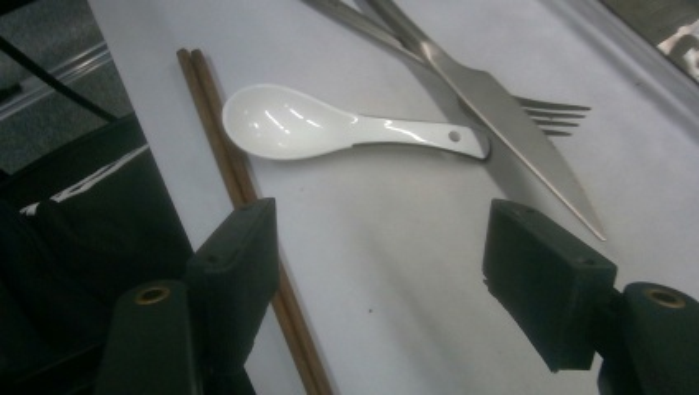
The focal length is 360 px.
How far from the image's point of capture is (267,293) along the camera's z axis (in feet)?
0.30

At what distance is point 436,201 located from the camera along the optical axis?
6.99 inches

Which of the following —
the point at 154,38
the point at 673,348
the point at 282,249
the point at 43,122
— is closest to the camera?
the point at 673,348

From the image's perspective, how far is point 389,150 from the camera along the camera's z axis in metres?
0.19

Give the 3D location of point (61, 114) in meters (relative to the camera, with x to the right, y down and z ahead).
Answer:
(-0.848, -0.247, 1.049)

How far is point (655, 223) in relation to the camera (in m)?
0.16

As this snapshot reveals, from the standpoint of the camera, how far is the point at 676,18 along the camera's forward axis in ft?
0.58

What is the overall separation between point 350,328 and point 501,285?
0.09 meters

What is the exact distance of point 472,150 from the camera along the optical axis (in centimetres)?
17.6

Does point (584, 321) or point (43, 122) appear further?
point (43, 122)

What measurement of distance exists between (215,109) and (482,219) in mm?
158

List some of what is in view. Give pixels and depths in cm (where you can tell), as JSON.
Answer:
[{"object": "chopsticks", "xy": [223, 140]}, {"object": "knife blade", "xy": [510, 124], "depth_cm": 16.8}]

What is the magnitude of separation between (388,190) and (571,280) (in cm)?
11.8

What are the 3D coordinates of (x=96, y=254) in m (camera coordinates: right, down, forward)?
(-0.164, 0.037, 0.231)

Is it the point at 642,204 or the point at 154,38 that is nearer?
the point at 642,204

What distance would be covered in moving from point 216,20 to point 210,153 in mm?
98

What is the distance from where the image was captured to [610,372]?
0.210 ft

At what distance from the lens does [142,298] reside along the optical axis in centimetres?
6.6
